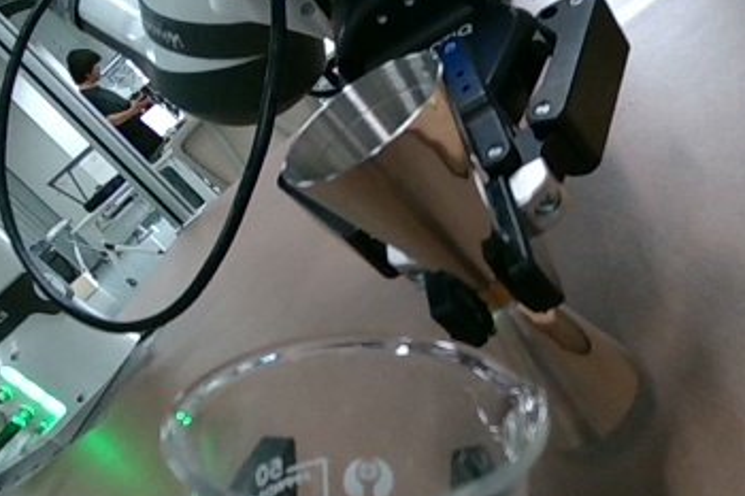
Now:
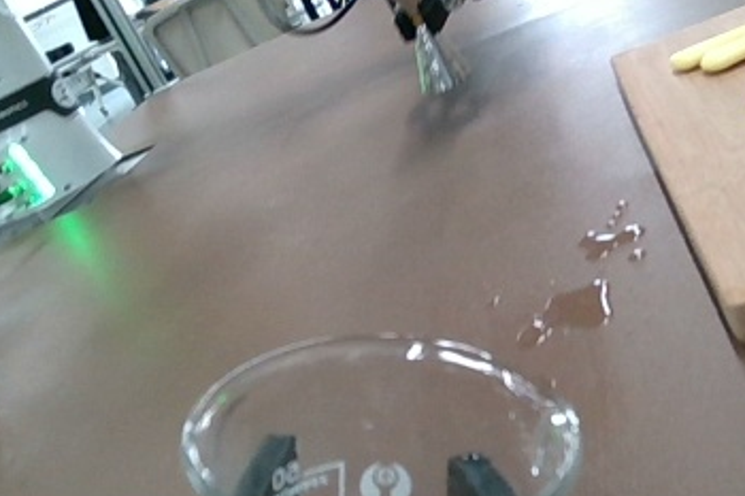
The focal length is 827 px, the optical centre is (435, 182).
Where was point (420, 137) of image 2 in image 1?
hidden
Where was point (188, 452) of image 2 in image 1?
moved
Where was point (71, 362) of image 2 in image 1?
out of view
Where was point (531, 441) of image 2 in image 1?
moved
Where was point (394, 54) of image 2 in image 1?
hidden
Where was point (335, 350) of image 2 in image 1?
moved
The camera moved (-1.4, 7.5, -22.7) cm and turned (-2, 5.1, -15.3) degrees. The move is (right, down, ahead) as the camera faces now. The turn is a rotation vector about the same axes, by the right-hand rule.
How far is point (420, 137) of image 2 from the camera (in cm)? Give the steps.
In image 1: hidden, so can't triangulate
Depth by eye ≈ 67.2 cm
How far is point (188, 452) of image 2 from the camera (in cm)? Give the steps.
In image 1: it moved, so can't triangulate
Depth by eye ≈ 12.2 cm
